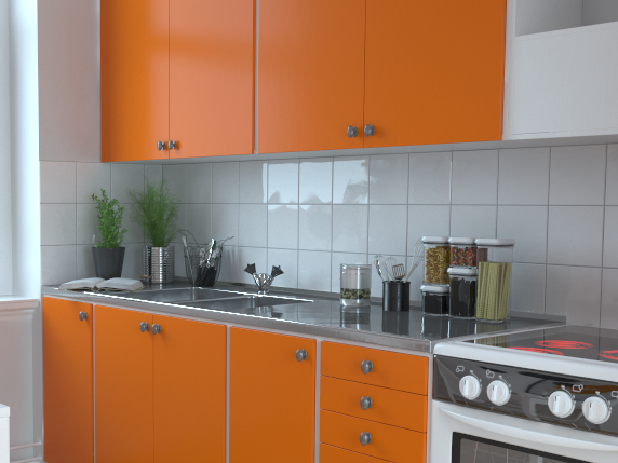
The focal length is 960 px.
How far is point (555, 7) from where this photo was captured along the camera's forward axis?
296 centimetres

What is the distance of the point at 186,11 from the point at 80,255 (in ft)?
3.93

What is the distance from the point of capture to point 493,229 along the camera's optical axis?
3.28 metres

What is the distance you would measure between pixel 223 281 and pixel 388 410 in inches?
66.6

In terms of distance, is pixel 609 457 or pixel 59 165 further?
pixel 59 165

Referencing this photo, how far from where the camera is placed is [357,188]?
371 centimetres

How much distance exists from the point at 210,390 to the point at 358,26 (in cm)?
132

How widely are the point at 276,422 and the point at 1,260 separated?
6.05ft

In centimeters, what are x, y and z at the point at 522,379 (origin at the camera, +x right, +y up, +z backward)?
(52, -37, -242)

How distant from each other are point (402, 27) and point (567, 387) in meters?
1.30

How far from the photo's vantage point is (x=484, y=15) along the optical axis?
287cm

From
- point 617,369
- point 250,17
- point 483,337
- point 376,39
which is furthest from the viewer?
point 250,17

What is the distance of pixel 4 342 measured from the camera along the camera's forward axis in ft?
13.4

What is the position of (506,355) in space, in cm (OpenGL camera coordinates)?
(49, -31, -246)

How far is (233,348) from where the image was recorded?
3200 millimetres

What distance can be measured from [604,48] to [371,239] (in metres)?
1.27

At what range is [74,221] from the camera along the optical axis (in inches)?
167

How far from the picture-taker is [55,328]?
404cm

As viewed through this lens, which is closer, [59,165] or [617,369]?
[617,369]

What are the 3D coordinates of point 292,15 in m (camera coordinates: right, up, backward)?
(-0.06, 0.76, -3.43)

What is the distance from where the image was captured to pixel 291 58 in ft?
11.3

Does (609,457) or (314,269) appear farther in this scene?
(314,269)

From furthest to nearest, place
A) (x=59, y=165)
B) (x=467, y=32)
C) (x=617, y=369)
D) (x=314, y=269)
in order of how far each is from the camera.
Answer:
1. (x=59, y=165)
2. (x=314, y=269)
3. (x=467, y=32)
4. (x=617, y=369)
